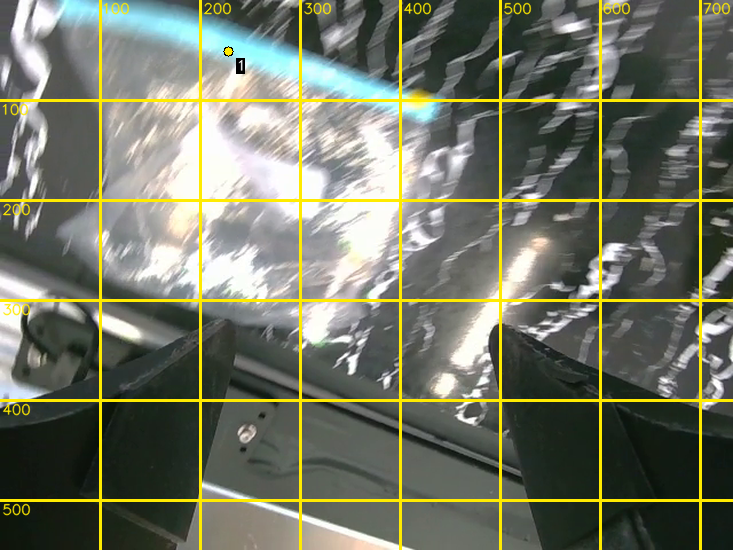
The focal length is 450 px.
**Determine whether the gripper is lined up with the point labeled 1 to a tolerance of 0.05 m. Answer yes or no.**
No.

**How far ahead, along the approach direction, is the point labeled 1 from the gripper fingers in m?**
0.215 m.

